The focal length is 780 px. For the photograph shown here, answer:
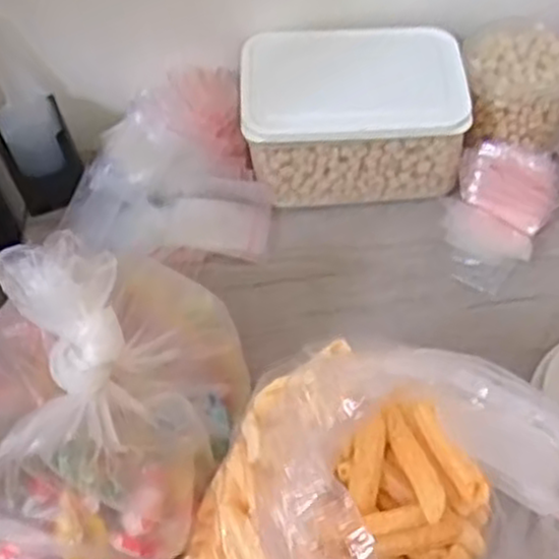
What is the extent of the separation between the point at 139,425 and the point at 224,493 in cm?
6.9

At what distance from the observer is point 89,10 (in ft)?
2.28

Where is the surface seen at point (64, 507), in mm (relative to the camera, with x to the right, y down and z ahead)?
(-127, 135, 456)

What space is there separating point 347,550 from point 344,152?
38.8cm

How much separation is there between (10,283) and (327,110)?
0.32 metres

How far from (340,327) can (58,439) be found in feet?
0.88

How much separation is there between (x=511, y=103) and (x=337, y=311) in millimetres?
231

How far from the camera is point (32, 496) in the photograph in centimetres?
45.7

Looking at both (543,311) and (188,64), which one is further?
(188,64)

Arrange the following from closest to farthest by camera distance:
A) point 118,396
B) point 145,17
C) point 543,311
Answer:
point 118,396, point 543,311, point 145,17

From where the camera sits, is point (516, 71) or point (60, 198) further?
point (60, 198)

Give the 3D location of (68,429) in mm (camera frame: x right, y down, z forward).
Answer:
(-119, 85, 441)

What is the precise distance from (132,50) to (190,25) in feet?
0.19

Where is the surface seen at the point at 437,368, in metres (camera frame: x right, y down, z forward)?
(0.083, 0.047, 0.402)

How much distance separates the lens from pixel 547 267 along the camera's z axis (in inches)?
26.28

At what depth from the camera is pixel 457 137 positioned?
65.8 cm

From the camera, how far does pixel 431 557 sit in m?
0.44

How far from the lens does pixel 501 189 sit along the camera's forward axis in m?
0.65

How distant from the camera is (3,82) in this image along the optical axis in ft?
2.34

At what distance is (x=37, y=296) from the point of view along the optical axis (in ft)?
1.44

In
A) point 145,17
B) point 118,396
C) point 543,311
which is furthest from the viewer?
point 145,17

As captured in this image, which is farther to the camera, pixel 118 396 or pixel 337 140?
pixel 337 140

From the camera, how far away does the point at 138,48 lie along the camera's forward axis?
2.364 ft
